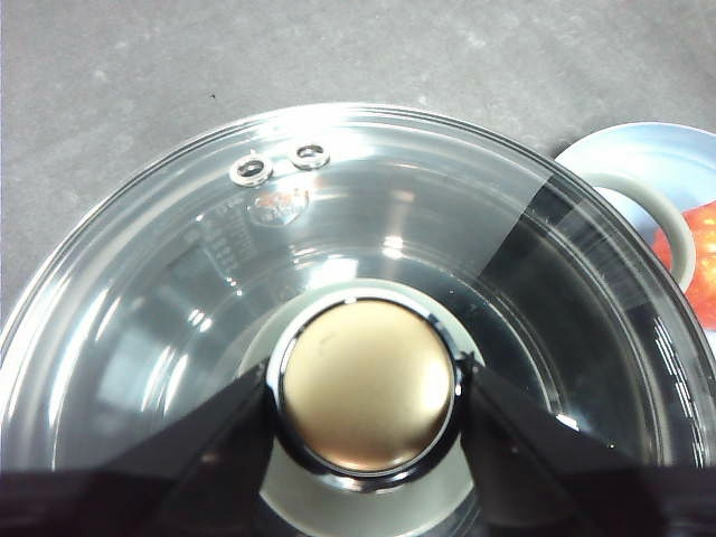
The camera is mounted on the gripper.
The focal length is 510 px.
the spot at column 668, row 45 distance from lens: 42 cm
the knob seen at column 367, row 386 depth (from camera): 11 cm
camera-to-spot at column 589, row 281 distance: 17 cm
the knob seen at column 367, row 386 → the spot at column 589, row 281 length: 10 cm
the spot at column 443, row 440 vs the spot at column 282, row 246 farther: The spot at column 282, row 246
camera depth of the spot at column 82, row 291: 16 cm
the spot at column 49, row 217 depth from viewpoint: 35 cm
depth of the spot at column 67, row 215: 35 cm
